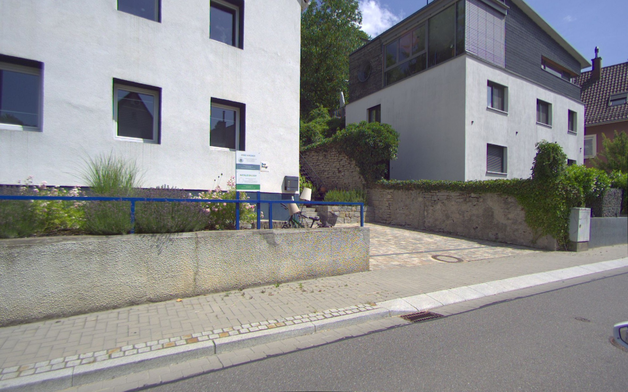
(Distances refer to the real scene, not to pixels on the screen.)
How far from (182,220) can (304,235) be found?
2.01m

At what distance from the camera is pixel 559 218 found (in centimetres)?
978

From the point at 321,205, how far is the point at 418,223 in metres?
3.89

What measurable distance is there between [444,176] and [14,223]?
14.4 meters

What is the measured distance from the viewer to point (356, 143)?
46.3 feet

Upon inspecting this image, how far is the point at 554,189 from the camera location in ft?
31.8

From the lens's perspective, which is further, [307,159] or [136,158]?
[307,159]

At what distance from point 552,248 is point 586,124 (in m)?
20.8

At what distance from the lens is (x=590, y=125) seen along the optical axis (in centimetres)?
2392

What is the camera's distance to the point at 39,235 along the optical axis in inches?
141

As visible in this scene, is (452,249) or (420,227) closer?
(452,249)

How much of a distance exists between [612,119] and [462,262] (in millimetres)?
24818

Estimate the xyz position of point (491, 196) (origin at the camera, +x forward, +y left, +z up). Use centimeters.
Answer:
(1095, -596, 7)

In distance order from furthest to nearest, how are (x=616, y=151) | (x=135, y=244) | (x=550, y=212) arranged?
(x=616, y=151), (x=550, y=212), (x=135, y=244)

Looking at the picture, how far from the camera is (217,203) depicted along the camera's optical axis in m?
5.02

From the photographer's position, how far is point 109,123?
6.37m

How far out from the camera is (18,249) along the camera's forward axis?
133 inches

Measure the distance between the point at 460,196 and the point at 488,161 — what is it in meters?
5.04

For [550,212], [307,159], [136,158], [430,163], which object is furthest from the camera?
[307,159]

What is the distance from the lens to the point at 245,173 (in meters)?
5.01

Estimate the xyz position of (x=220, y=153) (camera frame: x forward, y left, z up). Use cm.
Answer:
(745, 221, 100)

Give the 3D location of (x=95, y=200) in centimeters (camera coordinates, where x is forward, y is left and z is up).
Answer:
(412, 283, -2)

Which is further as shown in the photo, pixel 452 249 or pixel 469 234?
pixel 469 234
